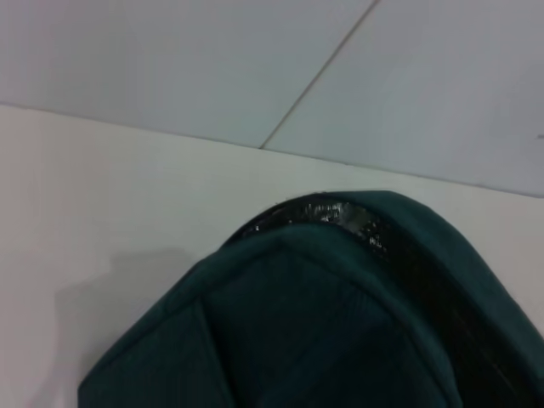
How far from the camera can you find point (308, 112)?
1.596ft

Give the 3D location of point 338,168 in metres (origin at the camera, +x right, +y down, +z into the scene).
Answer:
(0.080, -0.042, 0.574)

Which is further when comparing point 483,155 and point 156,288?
point 483,155

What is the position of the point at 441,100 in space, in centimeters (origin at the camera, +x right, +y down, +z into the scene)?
(17.9, -10.8, 53.4)

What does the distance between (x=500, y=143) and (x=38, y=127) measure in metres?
0.530

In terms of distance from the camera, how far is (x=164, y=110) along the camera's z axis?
0.430 meters

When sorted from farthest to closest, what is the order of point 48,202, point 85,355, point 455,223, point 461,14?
point 455,223 > point 461,14 > point 48,202 > point 85,355

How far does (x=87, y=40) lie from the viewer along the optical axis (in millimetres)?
352

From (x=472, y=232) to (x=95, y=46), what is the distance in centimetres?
50.2

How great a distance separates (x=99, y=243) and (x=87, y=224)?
0.052ft

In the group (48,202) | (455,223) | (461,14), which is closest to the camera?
(48,202)

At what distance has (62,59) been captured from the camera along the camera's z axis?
1.182 ft

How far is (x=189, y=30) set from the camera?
1.211 ft

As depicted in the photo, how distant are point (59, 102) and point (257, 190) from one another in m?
0.181

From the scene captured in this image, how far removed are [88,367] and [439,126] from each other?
440 millimetres

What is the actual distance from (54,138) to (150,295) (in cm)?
14.0

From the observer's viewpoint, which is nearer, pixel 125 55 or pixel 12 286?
pixel 12 286

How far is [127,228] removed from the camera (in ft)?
1.230

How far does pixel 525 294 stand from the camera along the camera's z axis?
2.094 ft

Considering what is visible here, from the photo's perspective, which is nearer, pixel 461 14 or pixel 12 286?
pixel 12 286

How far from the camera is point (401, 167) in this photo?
2.065 ft

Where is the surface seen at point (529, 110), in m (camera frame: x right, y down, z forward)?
(0.303, -0.110, 0.604)

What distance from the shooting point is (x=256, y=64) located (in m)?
0.415
